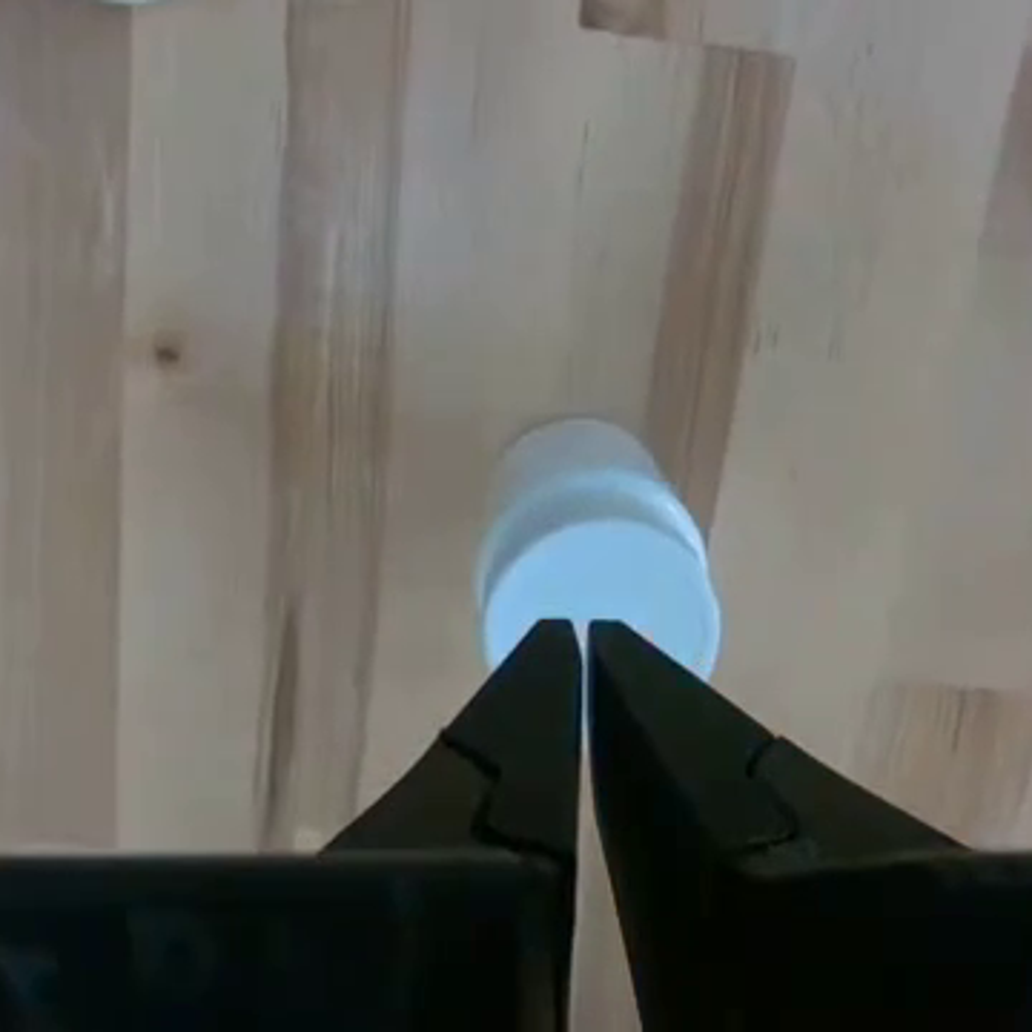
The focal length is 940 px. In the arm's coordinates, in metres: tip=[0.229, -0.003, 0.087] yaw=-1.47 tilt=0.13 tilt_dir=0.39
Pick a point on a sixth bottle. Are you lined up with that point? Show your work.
Sixth bottle: at (591, 563)
Spot straight below the gripper: (587, 599)
Error right in the picture ≈ 0.001 m
Error up in the picture ≈ 0.005 m
Picture right, in the arm's axes = (cos(yaw), sin(yaw)) = (cos(-1.47), sin(-1.47)) = (0.101, -0.995)
Picture up, in the arm's axes = (-sin(yaw), cos(yaw)) = (0.995, 0.101)
Move = error right × picture right + error up × picture up = 0.001 × (0.101, -0.995) + 0.005 × (0.995, 0.101) = (0.005, 0.000) m
Goal = tip + move = (0.229, -0.003) + (0.005, 0.000) = (0.234, -0.003) m
Distance to move = √(0.005² + 0.000²) = 0.005 m
Lined up (within 0.02 m)? 0.005 < 0.02, so yes
